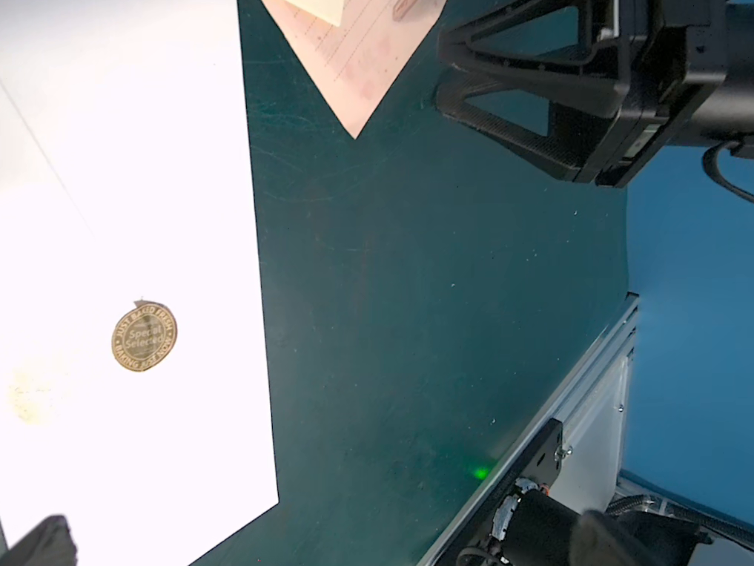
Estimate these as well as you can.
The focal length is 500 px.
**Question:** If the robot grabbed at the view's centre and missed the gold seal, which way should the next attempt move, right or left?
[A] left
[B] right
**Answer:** A

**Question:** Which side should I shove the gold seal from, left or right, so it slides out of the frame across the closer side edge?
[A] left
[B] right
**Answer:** B

